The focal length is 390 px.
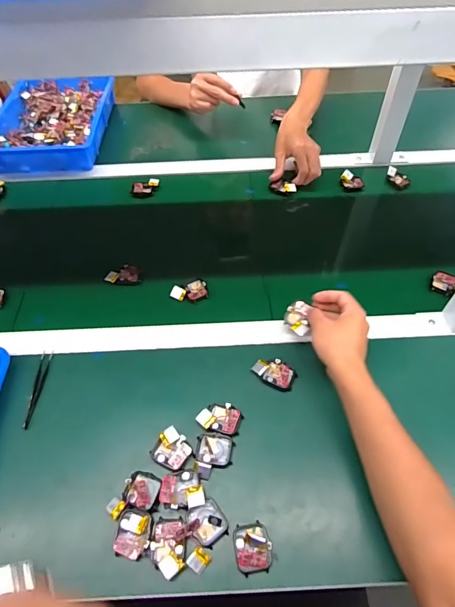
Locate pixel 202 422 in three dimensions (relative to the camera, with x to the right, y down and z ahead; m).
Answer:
(-0.031, 0.151, 0.490)

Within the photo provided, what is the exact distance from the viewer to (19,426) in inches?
19.74

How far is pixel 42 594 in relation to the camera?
0.848 feet

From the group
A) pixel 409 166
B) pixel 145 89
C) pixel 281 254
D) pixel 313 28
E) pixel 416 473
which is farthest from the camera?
pixel 281 254

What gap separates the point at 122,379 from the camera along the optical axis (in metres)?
0.541

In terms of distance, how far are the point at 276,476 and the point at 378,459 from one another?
12.3cm

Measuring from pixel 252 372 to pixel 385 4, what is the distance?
0.410 m

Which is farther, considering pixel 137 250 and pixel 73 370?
pixel 137 250

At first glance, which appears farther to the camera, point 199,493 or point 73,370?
point 73,370

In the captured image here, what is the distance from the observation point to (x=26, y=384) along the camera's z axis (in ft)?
1.744

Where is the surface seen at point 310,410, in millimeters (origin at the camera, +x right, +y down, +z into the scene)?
(109, 141, 507)

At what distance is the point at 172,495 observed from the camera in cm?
43.9

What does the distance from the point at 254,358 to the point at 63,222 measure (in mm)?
978

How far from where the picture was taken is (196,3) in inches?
11.03

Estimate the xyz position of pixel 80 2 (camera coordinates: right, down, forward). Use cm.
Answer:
(-10.2, -21.0, 27.2)

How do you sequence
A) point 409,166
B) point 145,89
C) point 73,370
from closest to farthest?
point 73,370
point 409,166
point 145,89

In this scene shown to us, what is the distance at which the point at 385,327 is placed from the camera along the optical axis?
597 mm

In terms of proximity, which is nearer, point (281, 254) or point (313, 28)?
point (313, 28)

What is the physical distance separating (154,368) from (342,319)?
0.871 ft

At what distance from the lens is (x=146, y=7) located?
28.0 cm

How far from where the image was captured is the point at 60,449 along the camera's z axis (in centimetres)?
49.3

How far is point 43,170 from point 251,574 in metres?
0.828

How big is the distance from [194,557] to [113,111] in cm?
99.9
